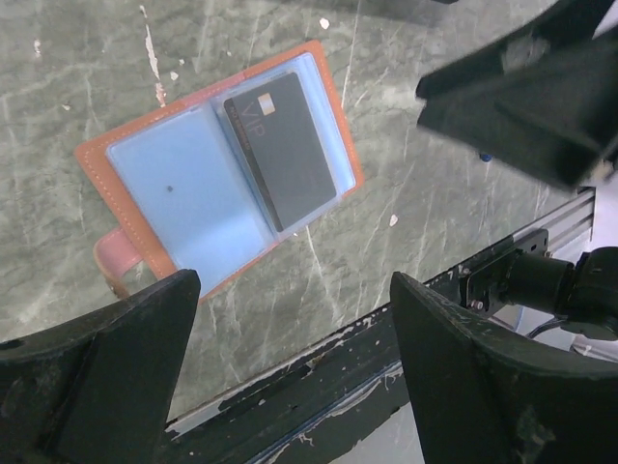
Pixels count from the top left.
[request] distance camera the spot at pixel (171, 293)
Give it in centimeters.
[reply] approximately 11.8 cm
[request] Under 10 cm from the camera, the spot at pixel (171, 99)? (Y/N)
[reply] N
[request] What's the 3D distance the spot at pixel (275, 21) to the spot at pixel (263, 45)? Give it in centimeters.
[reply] approximately 1.8 cm
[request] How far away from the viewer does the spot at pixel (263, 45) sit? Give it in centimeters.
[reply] approximately 22.5 cm
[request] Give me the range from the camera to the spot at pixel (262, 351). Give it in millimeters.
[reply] approximately 262 mm
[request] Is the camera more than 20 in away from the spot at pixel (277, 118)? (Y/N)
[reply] N
